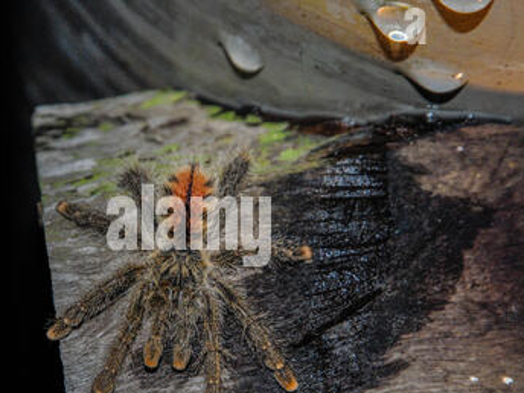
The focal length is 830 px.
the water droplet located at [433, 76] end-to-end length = 13 millimetres.
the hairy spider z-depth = 158 millimetres.
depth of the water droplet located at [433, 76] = 161 millimetres.
